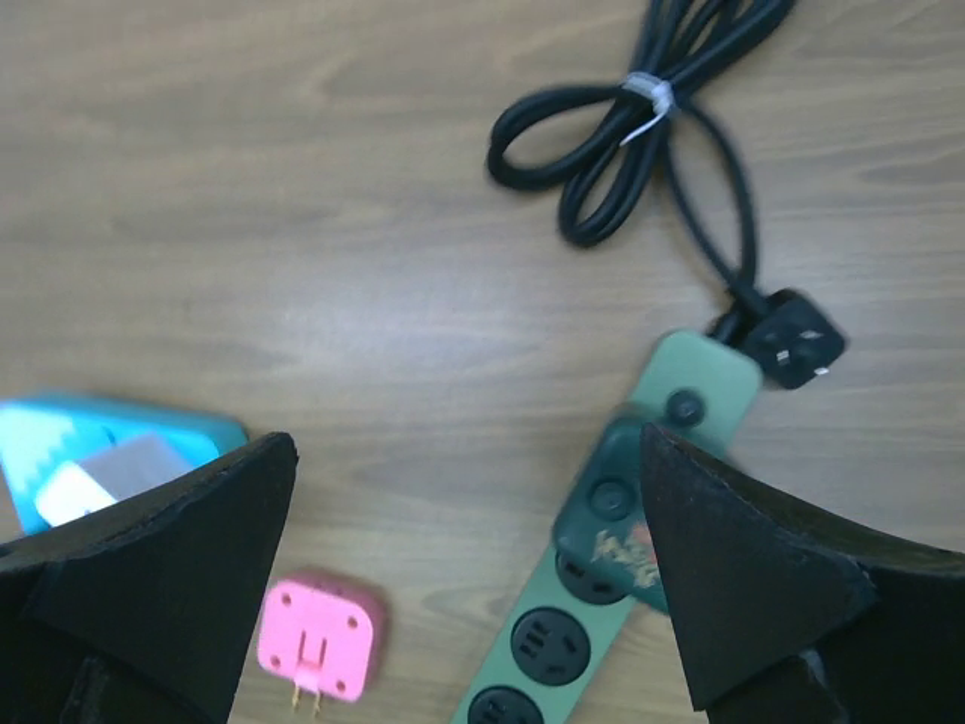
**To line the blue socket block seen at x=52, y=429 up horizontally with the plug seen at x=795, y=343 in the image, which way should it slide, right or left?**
Right

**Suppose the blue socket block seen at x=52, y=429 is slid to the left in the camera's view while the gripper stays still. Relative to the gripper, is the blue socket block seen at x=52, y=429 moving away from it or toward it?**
Away from it

